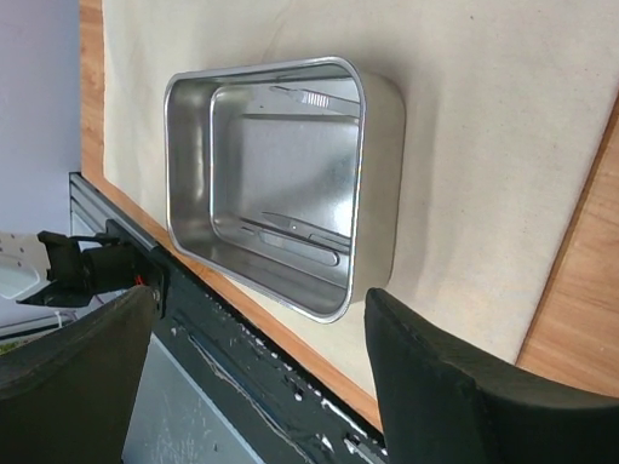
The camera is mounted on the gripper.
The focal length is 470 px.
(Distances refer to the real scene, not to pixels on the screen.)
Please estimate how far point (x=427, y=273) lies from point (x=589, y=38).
about 141 millimetres

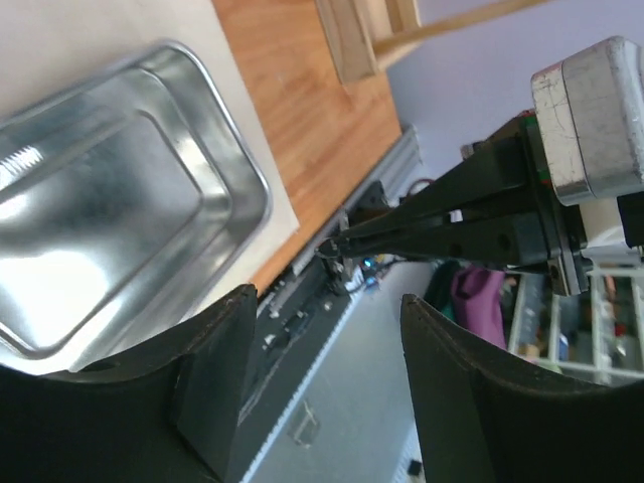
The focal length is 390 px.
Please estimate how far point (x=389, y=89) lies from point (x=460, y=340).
about 743 millimetres

